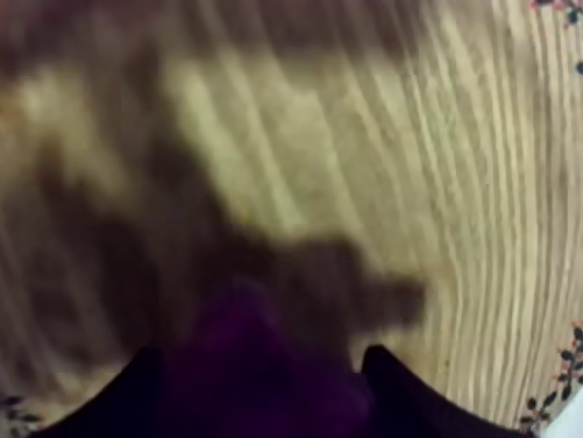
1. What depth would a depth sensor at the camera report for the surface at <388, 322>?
around 17.3 centimeters
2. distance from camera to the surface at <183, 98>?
around 14.2 centimeters
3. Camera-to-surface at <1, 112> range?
around 13.4 centimeters
